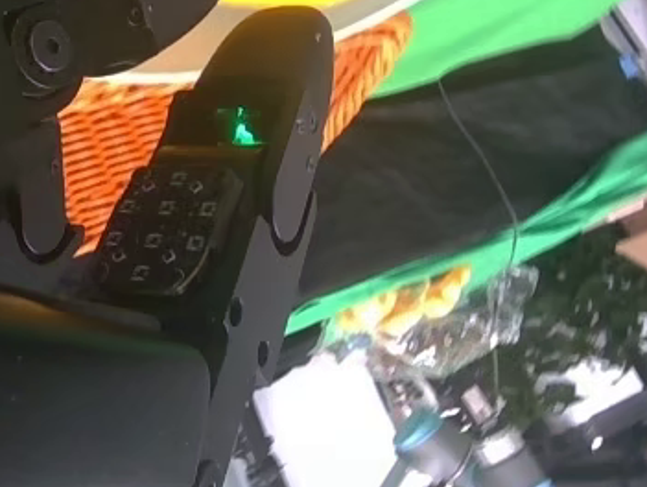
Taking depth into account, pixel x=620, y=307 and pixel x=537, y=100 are four hundred eighteen centimetres apart.
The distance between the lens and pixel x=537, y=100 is one hundred twelve centimetres.
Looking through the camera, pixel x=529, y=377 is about four hundred seventy-five centimetres away.
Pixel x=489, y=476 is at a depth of one hundred twenty-six centimetres.
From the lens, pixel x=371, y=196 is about one hundred two centimetres away.
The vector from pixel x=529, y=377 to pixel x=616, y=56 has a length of three hundred eighty-one centimetres.
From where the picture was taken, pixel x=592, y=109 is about one hundred fourteen centimetres away.
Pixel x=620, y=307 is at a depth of four hundred ninety-four centimetres.
